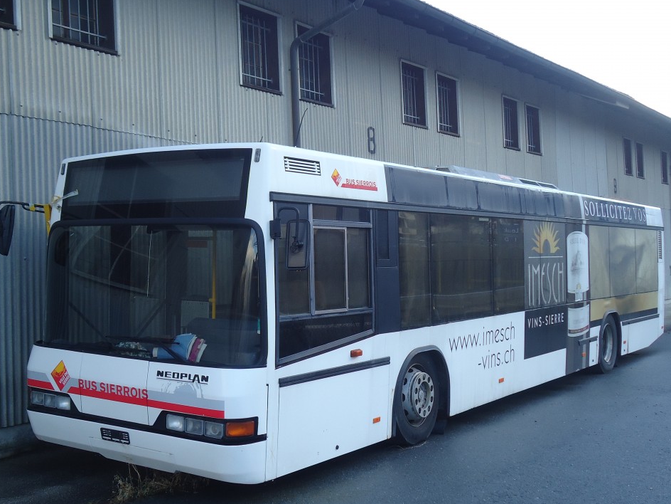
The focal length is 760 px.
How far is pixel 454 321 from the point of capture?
26.4ft

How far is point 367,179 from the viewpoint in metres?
6.85

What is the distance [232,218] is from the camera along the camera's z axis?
18.0ft

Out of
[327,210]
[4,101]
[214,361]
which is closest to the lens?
[214,361]

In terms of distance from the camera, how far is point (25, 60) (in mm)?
7732

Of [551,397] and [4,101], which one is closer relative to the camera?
[4,101]

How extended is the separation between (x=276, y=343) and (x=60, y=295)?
6.37ft

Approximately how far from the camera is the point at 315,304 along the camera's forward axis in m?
6.03

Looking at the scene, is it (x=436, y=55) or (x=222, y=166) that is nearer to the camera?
(x=222, y=166)

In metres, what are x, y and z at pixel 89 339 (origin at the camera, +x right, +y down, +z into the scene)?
(-1.94, 0.69, 5.92)

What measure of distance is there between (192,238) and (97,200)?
107 cm

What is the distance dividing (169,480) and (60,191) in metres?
2.58

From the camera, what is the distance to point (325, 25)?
11505 mm

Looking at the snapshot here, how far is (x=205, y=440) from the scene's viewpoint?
5252 mm

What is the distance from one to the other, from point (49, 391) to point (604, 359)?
360 inches

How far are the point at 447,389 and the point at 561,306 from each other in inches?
135

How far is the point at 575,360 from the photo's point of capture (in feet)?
36.3

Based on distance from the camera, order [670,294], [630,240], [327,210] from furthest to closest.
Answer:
1. [670,294]
2. [630,240]
3. [327,210]

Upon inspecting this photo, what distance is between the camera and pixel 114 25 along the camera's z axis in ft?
28.9

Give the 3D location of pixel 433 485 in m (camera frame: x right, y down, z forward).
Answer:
(0.81, 1.91, 6.22)

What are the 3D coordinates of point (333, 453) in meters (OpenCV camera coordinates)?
(-0.01, 1.64, 6.15)

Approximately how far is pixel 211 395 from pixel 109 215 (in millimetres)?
1791

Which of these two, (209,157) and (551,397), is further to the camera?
(551,397)
